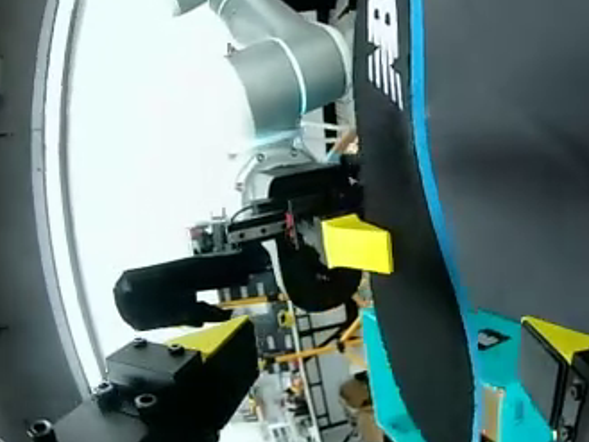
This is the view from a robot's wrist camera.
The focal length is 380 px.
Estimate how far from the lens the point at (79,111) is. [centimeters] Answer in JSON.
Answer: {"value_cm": 284.3}
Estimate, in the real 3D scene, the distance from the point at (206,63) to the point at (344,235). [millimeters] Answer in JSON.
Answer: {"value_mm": 3199}
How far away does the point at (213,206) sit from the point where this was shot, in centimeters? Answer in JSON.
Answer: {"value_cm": 308.8}
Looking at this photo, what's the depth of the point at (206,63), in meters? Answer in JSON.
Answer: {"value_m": 2.989}
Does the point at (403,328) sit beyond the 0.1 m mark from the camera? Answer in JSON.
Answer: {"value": true}
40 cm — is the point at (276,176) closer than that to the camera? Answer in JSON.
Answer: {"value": true}
